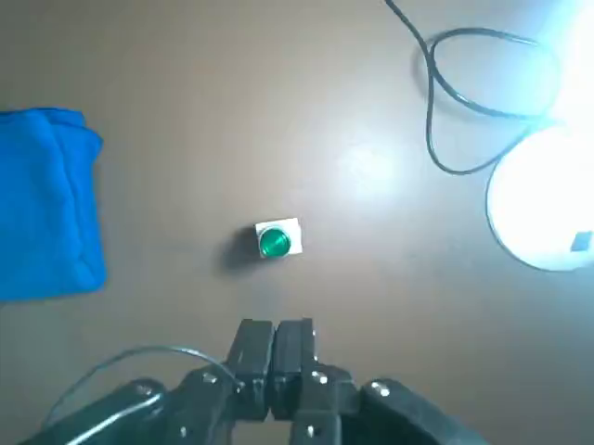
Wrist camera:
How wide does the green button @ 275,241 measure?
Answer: 2.3 cm
